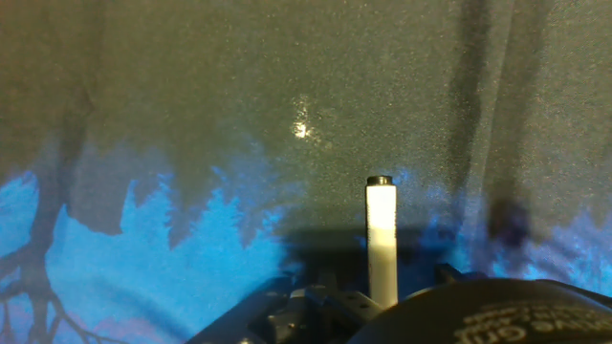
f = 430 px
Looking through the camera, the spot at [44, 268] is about 24cm away.
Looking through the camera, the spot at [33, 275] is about 24cm away.
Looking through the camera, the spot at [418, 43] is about 24cm away.
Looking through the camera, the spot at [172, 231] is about 24cm away.
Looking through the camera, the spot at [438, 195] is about 24cm away.
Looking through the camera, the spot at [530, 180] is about 24cm away.
